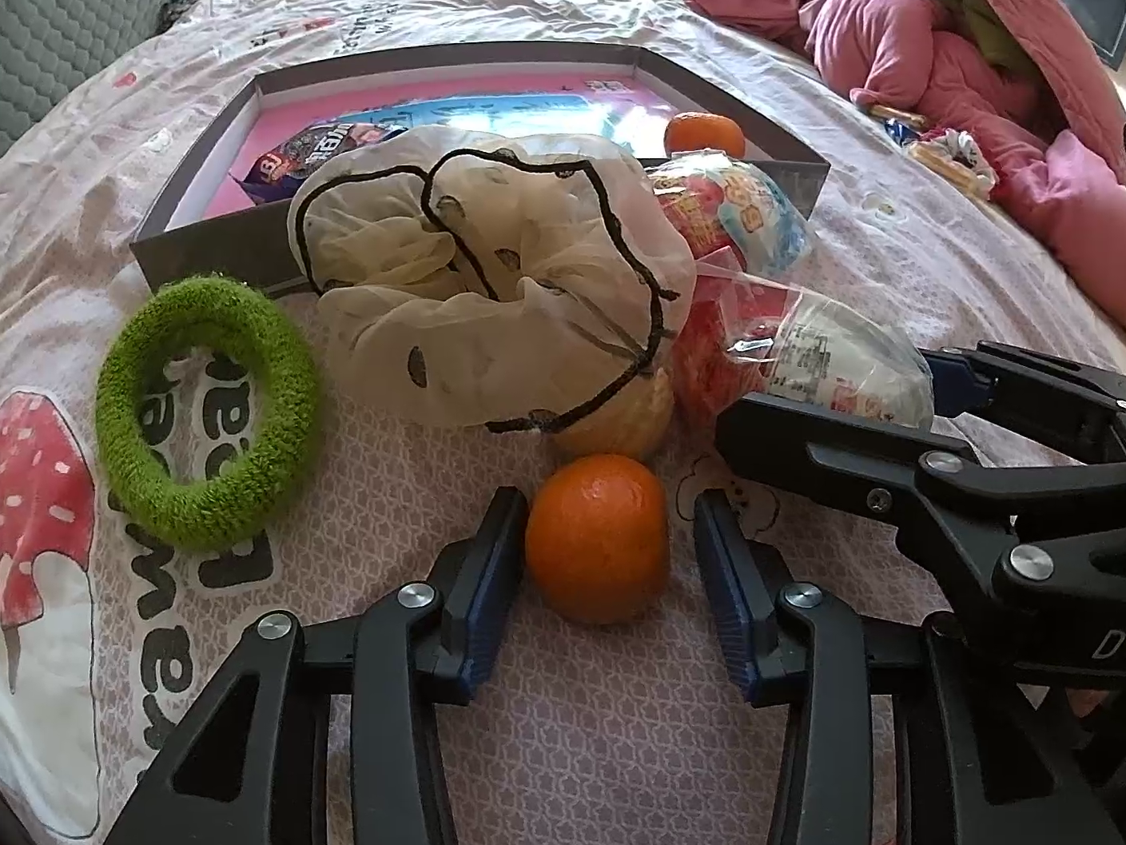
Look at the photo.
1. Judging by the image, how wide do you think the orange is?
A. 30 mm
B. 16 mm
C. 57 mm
A.
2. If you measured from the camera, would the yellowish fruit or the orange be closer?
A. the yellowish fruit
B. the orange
B.
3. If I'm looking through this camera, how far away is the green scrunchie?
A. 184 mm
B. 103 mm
B.
